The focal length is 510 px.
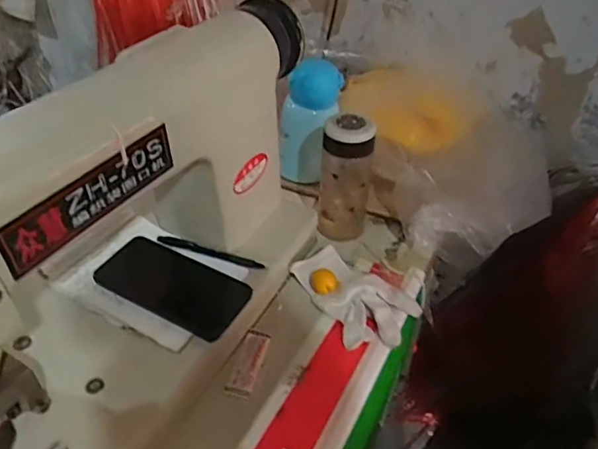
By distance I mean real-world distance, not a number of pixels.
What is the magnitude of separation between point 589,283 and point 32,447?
2.685 feet

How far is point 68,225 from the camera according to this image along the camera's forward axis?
38.1 centimetres

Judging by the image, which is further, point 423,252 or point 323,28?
point 323,28

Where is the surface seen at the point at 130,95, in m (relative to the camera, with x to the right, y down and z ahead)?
(-0.136, -0.104, 0.413)

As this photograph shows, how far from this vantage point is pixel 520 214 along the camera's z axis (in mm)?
741

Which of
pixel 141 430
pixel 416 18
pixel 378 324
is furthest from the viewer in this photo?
pixel 416 18

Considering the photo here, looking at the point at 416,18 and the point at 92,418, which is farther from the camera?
the point at 416,18

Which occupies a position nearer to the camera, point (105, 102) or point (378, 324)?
point (105, 102)

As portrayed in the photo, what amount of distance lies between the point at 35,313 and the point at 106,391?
13.5 cm

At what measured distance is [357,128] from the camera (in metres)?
0.624

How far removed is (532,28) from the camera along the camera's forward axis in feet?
2.767

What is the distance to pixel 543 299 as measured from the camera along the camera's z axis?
92.0 cm

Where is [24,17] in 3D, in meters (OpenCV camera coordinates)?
(-0.769, -0.578, 1.435)

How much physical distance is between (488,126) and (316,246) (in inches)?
18.05

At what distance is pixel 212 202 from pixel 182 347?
0.525 feet

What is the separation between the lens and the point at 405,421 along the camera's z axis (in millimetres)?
1293

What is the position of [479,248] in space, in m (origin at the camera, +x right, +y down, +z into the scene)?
(0.240, 0.032, 0.673)

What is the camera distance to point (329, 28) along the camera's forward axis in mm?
1013

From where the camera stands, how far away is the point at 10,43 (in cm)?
150.7

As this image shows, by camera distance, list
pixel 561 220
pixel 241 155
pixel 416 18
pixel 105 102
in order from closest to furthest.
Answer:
pixel 105 102
pixel 241 155
pixel 561 220
pixel 416 18

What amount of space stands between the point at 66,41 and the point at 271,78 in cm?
111.7

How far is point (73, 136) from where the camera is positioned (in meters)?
0.384

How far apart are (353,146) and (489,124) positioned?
451 millimetres
